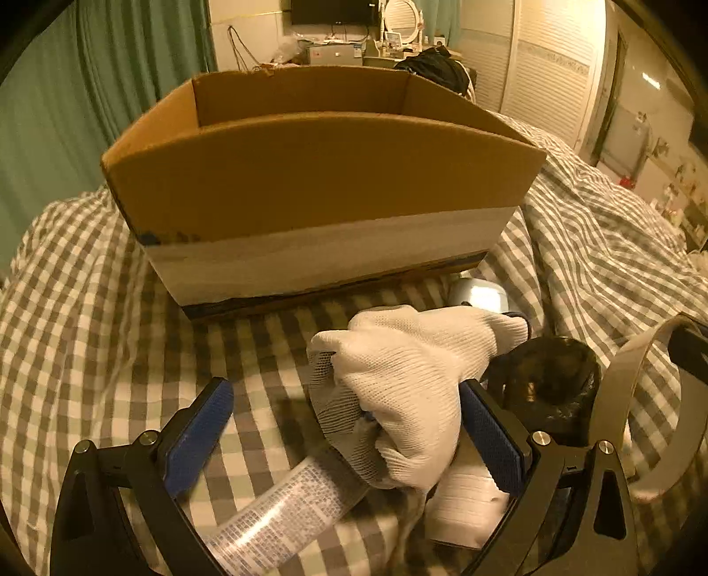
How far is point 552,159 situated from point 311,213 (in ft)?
1.56

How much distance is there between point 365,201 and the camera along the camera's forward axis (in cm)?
11.2

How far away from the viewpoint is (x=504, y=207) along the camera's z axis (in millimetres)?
142

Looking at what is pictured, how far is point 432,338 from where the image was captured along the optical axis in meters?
0.10

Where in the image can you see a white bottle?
(469, 501)

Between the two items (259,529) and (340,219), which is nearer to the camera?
(259,529)

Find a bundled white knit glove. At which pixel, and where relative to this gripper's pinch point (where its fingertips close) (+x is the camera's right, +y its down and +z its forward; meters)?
(398, 386), offset (0.017, -0.009, -0.051)

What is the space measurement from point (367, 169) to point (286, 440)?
0.393ft

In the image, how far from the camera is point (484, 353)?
0.372ft

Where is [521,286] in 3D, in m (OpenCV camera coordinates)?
(0.138, -0.013, 0.178)

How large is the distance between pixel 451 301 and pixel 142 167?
183mm

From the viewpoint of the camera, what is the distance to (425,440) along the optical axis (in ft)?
0.24

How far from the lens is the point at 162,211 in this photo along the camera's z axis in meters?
0.08

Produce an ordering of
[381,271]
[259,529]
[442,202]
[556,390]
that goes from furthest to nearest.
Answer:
[381,271]
[442,202]
[556,390]
[259,529]

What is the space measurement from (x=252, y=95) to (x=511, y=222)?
26.9 centimetres

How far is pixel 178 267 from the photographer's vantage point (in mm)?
107

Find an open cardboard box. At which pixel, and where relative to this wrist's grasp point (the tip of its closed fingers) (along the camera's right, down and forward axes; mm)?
[319,177], offset (-9, -82, -36)

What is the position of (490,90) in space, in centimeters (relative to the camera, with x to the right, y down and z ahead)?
(136.4, -198.4, 167.5)

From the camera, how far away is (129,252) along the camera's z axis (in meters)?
0.17

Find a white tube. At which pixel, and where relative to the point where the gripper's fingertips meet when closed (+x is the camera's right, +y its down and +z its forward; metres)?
(283, 523), offset (-0.022, 0.047, -0.055)

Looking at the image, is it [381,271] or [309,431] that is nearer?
[309,431]
